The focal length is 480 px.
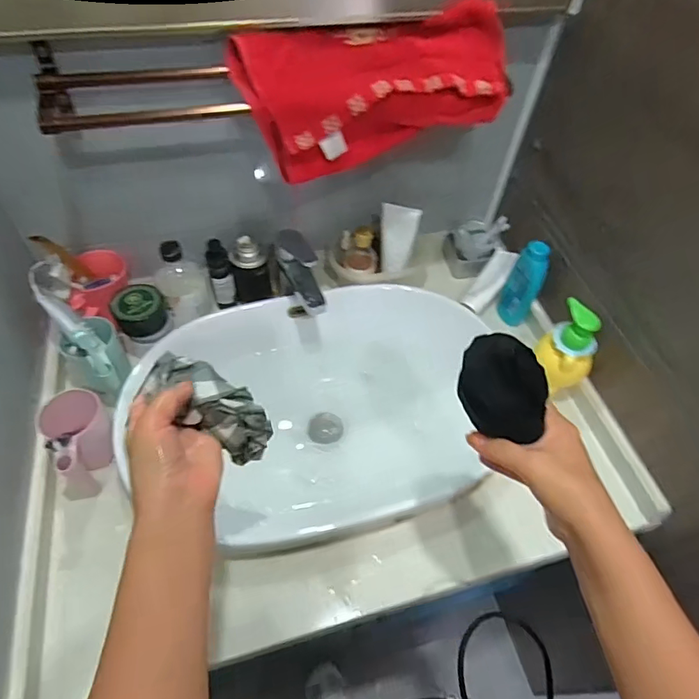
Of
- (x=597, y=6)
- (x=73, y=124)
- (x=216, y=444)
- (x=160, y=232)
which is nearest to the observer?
(x=216, y=444)

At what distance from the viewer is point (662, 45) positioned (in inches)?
21.39

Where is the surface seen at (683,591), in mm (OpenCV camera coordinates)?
(446, 323, 641)

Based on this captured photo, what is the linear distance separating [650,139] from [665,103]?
0.132 feet

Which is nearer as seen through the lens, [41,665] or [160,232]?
[41,665]

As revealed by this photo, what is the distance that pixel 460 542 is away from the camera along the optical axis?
0.635 metres

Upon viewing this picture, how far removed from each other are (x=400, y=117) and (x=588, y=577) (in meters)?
0.529

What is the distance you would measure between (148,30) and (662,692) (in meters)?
0.817

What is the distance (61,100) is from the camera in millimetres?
592

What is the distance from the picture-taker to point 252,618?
588mm

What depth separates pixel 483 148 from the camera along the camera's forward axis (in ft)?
2.780

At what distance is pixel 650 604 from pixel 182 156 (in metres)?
0.745

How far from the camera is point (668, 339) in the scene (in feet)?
1.993

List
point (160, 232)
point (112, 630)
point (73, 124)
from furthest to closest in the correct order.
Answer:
point (160, 232) > point (73, 124) > point (112, 630)

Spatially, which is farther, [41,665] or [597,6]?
[597,6]

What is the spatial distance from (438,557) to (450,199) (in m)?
0.636

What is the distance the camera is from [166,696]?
1.004 feet

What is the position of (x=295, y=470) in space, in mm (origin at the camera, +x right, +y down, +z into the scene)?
(-81, 182, 730)

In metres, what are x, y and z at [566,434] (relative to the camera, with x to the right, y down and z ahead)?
(0.176, 0.069, 0.392)

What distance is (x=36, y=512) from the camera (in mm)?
610

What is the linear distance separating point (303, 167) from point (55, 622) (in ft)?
2.053

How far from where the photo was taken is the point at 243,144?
0.720 meters

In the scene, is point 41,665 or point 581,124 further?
point 581,124
